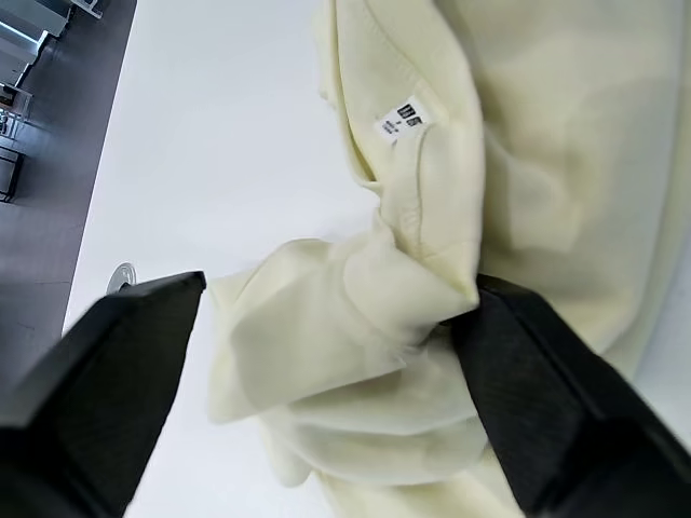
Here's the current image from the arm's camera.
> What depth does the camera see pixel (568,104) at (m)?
~0.099m
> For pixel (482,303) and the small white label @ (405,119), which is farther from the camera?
The small white label @ (405,119)
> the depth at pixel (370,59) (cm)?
~11.3cm
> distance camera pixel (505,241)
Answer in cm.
~9.5cm
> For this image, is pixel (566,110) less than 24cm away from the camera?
Yes
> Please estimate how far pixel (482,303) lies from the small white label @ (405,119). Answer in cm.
~6.5cm
